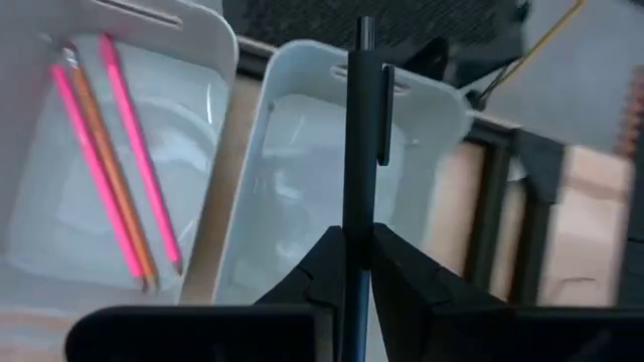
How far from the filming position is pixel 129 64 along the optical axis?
0.242m

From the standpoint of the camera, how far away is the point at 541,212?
306 mm

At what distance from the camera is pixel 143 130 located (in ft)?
0.799

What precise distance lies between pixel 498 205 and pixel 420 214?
0.101 m

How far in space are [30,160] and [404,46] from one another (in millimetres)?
304

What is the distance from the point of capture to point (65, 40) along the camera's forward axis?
0.743 ft

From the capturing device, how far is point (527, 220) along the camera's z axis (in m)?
0.309

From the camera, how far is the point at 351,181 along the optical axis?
3.59 inches

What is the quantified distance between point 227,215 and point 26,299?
0.132 meters

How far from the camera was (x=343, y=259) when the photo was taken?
0.079 metres

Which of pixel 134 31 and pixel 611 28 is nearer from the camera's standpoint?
pixel 134 31

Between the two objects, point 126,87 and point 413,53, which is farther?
point 413,53

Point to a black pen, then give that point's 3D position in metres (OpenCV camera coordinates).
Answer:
(359, 131), at (0.010, -0.014, 0.086)

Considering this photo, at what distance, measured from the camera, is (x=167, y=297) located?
24.8cm

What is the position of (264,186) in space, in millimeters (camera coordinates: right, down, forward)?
(-48, 3, 263)

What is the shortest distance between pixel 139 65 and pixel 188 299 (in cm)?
18.3

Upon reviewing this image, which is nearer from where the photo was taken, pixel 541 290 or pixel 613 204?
pixel 541 290

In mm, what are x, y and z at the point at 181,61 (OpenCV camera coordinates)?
(-110, -94, 251)
